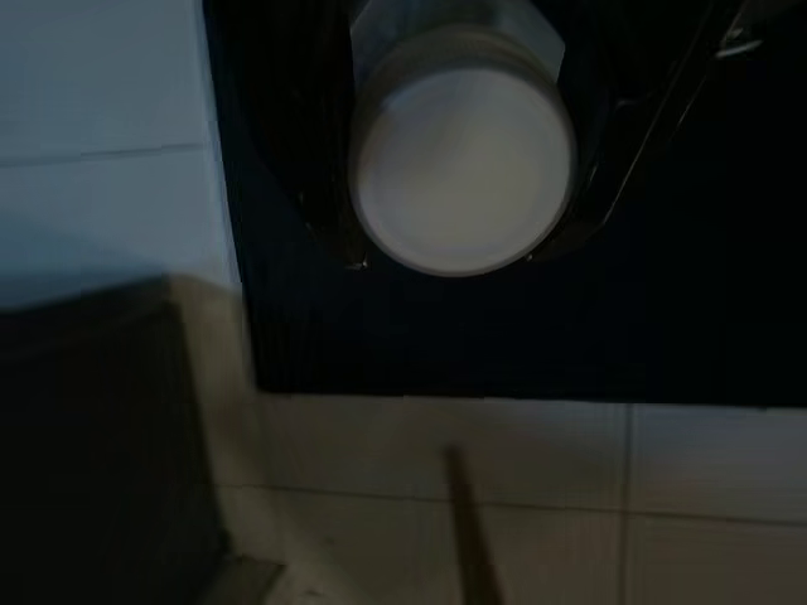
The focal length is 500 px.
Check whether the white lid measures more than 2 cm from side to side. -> Yes.
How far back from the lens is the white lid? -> 7.9 cm.
